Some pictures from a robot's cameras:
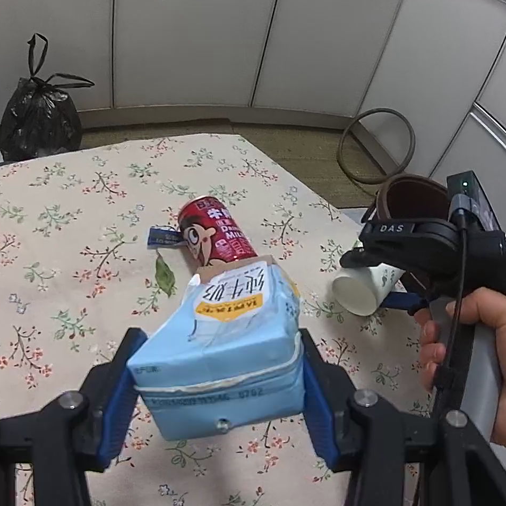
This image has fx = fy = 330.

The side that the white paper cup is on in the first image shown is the right.
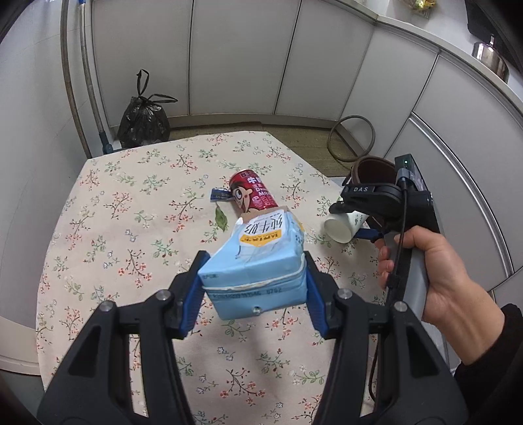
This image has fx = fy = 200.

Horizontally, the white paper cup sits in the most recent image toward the right.
